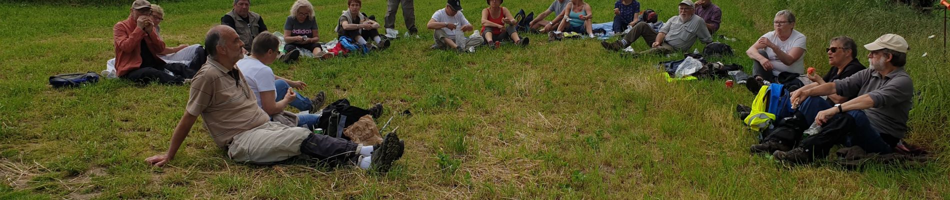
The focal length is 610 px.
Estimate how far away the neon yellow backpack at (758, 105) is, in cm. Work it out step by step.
Edges: (769, 85), (748, 128)
Physical size ~ 39.9 cm
Apparent size = sqrt((769 - 748)**2 + (128 - 85)**2) = 48 px
Distance = focal length * physical size / apparent size = 610 * 39.9 / 48 = 507.1 cm
